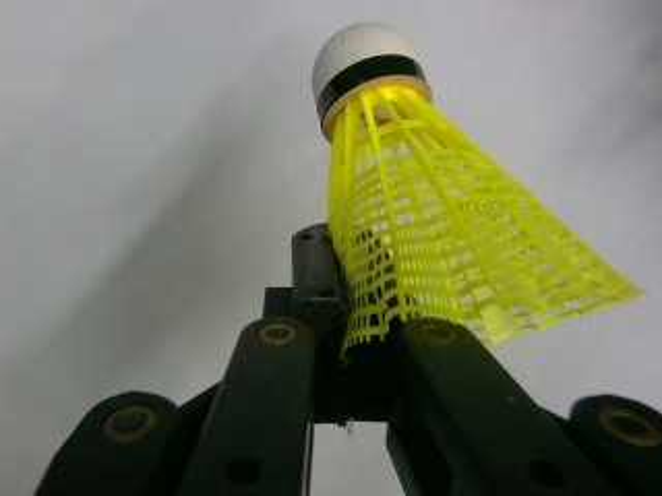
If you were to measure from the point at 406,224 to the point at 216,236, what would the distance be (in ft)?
0.377

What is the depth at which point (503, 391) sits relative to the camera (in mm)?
63

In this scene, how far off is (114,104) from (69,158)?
29mm

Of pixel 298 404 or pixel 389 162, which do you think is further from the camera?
pixel 389 162

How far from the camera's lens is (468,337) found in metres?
0.077

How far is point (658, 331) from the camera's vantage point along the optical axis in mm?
238

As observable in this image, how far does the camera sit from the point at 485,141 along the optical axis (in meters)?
0.219

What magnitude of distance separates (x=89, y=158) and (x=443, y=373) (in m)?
0.165

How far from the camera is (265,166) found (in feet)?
0.627

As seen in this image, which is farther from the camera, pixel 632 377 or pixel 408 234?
pixel 632 377

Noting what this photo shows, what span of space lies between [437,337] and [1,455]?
7.00 inches

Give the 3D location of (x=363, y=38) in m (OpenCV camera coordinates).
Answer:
(0.007, -0.048, 0.103)

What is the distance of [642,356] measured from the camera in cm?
23.4

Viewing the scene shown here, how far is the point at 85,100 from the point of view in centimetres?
17.4

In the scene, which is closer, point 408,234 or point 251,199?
point 408,234

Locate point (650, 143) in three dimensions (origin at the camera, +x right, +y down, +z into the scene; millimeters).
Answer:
(161, -53, 242)

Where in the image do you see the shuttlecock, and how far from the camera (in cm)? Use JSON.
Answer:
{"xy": [441, 238], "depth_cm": 8.8}

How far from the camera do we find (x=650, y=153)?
242 mm
